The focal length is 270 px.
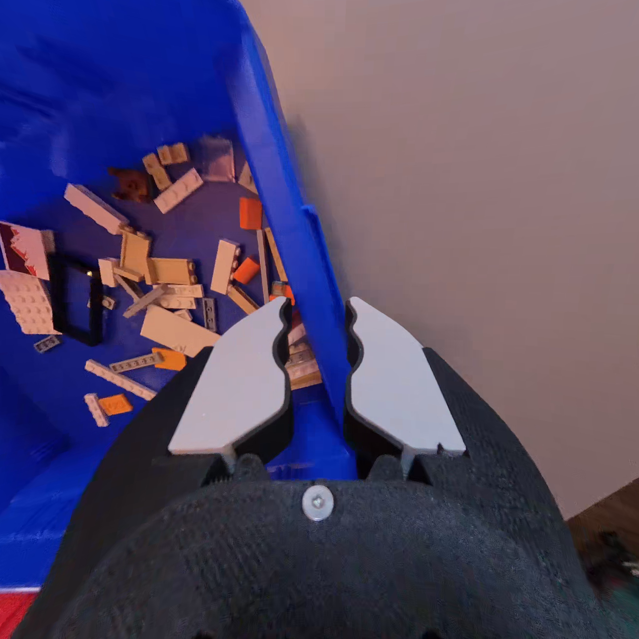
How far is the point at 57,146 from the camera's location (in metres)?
0.122

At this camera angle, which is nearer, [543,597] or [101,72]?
[543,597]

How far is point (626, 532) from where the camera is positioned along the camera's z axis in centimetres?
125.3

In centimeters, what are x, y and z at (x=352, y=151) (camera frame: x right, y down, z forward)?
(1.7, -8.9, 14.1)

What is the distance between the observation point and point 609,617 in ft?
3.885

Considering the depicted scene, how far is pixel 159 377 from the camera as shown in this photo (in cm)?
20.8

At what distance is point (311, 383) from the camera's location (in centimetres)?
19.0

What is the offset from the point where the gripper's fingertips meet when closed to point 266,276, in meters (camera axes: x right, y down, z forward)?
(-0.032, -0.017, 0.018)

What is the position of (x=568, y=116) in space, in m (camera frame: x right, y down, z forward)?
(0.118, -0.096, 0.127)

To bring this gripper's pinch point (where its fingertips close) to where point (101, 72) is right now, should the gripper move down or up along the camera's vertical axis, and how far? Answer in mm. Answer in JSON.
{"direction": "up", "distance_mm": 76}

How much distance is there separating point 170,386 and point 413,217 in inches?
5.62

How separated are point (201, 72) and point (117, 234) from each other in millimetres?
111

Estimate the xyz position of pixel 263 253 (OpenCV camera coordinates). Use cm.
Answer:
(-3.3, -3.9, 15.6)

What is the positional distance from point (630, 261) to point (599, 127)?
7.3cm

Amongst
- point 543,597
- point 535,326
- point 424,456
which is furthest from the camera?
point 535,326

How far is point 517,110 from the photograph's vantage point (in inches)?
5.04

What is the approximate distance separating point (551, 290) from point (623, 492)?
5.729 feet

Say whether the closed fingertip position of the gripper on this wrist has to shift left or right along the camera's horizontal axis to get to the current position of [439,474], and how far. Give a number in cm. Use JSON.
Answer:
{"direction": "right", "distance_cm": 2.6}

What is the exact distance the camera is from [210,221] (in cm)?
16.0

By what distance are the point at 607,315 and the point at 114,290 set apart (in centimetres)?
31.1

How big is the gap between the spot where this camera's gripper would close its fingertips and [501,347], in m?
0.125

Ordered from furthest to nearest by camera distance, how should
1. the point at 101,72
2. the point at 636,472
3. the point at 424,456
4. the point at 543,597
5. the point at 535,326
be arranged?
the point at 636,472 > the point at 535,326 > the point at 101,72 > the point at 424,456 > the point at 543,597

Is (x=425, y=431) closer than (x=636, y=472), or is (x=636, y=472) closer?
(x=425, y=431)

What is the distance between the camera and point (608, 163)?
0.132 metres

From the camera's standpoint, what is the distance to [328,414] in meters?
0.186

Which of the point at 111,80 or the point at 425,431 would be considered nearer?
the point at 425,431

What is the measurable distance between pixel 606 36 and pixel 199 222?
0.211 meters
